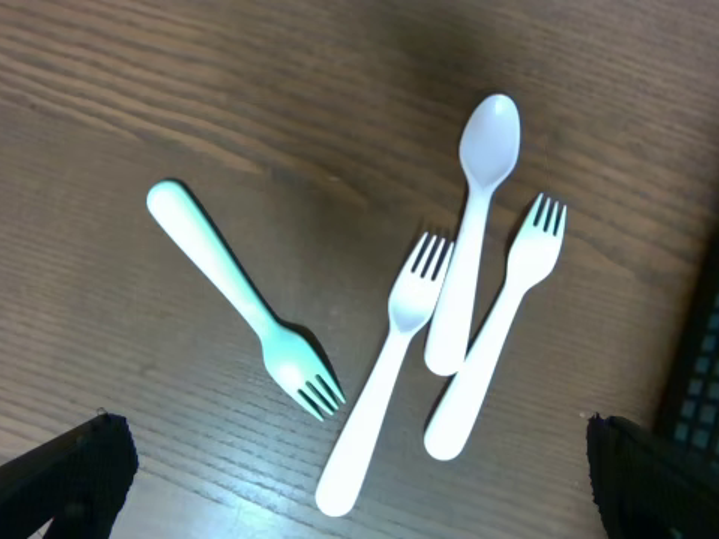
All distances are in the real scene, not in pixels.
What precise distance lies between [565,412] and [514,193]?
12.7cm

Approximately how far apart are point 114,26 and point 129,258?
13.8cm

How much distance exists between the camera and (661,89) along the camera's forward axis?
0.29m

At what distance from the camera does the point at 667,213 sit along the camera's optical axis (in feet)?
0.94

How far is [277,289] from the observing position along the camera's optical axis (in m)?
0.27

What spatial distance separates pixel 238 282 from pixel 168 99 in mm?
114

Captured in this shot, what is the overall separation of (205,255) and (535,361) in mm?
193

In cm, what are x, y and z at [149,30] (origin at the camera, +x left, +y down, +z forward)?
(12.3, -14.0, 28.2)

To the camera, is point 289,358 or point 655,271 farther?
point 655,271

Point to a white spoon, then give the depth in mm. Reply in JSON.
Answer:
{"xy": [474, 225], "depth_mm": 276}

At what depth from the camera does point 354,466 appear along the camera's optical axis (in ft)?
0.85

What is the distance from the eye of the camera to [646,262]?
0.28m

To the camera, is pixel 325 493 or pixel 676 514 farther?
pixel 325 493

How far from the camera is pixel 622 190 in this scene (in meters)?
0.29

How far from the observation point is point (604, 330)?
0.912 feet

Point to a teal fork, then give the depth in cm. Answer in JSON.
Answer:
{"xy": [232, 292], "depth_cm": 26.7}

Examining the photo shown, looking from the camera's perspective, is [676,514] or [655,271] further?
[655,271]

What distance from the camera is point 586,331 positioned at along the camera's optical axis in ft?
0.91

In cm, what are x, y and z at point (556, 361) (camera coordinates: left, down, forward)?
(-11.1, 5.2, 27.5)
